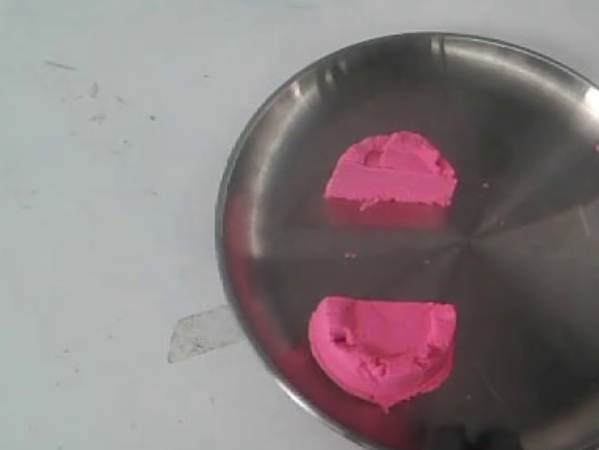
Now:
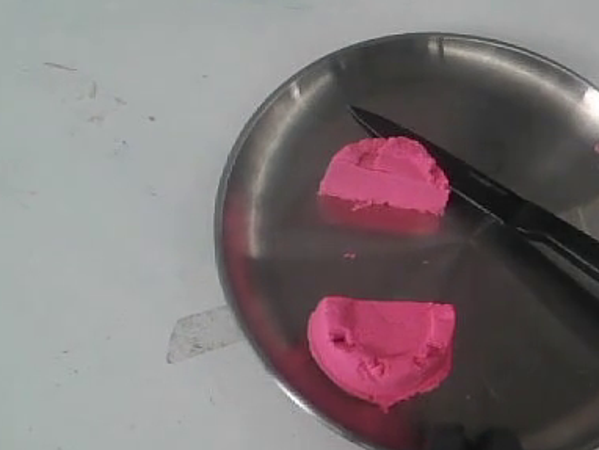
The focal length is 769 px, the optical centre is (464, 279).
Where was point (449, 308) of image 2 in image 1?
[450, 308]
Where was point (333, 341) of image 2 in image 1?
[334, 341]
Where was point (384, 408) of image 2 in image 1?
[385, 408]
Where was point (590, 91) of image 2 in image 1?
[591, 91]
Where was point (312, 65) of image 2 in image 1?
[313, 65]
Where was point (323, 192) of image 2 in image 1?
[329, 194]
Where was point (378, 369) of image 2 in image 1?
[379, 369]
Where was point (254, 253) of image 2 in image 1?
[256, 253]
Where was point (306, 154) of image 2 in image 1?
[307, 154]
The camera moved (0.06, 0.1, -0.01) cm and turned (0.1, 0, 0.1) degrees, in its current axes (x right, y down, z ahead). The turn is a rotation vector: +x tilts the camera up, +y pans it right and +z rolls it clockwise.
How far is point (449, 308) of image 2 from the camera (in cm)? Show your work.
Match in image 1: (450, 308)
Lens distortion: small
Corrected for the turn = (450, 308) rotated by (-0.1, 0, -0.1) degrees = (450, 309)
Disparity in x = 450 − 449 = 1 px, too small to triangulate
Depth by eye ≈ 37.1 cm
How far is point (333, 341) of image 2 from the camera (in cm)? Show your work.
Match in image 1: (334, 341)
Lens distortion: small
Corrected for the turn = (334, 341) rotated by (-0.1, 0, -0.1) degrees = (334, 343)
Disparity in y = 343 − 341 = 2 px, too small to triangulate
Depth by eye ≈ 35.4 cm
